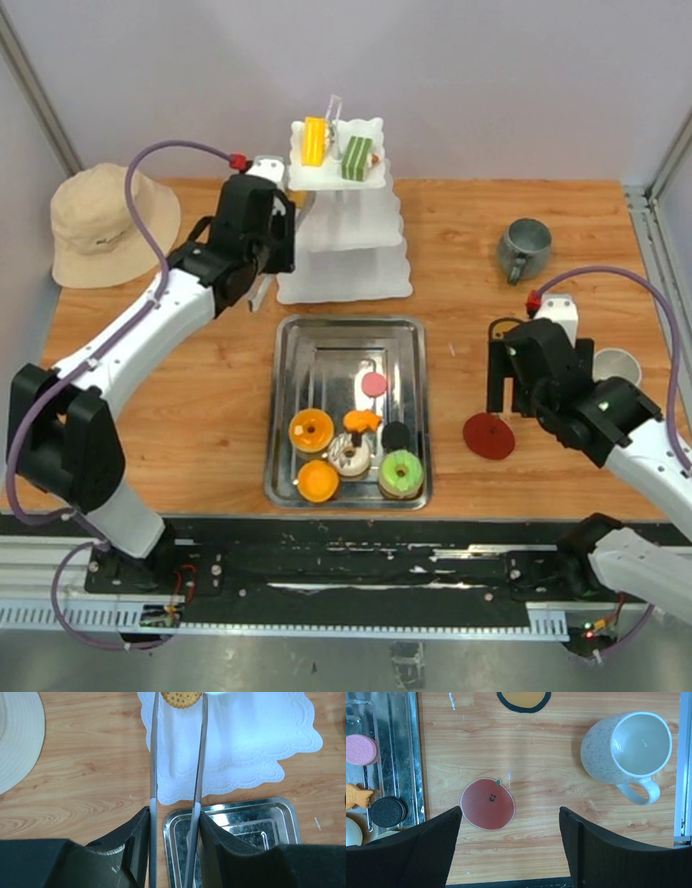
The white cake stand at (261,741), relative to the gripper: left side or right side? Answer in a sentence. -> To reach the white cake stand at (261,741), the hand has to go right.
